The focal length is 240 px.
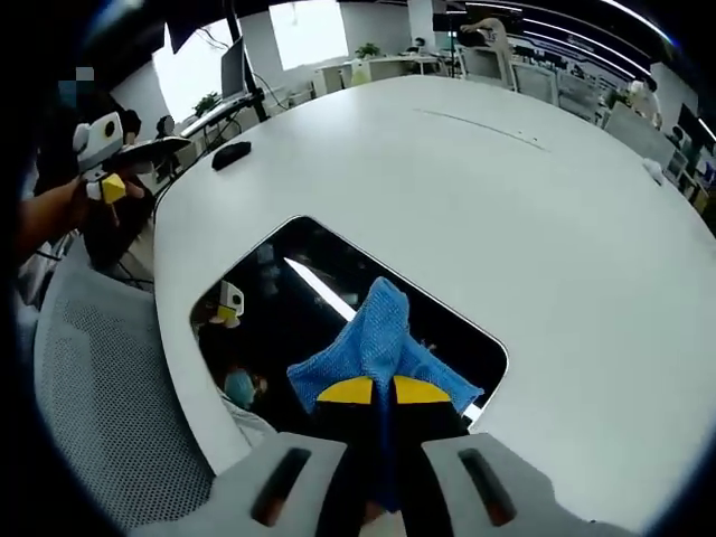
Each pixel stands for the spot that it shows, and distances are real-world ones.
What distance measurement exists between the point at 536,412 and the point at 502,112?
0.628 metres

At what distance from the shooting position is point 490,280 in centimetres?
16.1

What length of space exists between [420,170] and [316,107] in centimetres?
53.4

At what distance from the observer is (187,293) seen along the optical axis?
0.652 feet

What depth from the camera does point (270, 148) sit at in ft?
1.310

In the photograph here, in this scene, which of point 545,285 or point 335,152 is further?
point 335,152

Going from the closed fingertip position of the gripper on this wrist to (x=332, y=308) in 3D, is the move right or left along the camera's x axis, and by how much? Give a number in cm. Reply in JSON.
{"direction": "left", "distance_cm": 3.7}

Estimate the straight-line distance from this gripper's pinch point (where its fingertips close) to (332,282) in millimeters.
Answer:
78

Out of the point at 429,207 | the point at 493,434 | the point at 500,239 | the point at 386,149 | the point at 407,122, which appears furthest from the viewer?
the point at 407,122

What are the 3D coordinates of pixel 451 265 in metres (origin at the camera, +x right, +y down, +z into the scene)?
(0.062, -0.005, 0.173)

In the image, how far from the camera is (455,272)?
16.9 centimetres

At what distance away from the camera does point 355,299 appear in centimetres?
16.4

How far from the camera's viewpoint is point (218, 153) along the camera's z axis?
395 mm

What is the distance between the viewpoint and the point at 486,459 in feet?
0.149

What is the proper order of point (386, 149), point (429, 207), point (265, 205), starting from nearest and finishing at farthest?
point (429, 207) → point (265, 205) → point (386, 149)

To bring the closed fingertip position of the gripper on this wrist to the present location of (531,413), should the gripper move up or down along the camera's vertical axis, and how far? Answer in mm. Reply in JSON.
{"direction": "down", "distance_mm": 31}

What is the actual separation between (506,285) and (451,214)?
87 mm

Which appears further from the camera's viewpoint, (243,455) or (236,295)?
(236,295)

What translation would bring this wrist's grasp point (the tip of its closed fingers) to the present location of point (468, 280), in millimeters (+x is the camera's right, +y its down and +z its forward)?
(61, -49, 36)

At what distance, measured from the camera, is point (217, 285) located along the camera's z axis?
0.633 ft

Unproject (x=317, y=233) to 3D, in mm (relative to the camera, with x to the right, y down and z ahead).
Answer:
(-48, -36, 210)

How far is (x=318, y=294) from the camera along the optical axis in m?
0.172

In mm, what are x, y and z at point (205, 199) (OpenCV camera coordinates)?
(-287, -127, 324)

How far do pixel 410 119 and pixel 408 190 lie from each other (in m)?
0.268

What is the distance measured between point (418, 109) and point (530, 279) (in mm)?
470

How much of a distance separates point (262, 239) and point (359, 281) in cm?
11.8

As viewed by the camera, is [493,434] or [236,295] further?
[236,295]
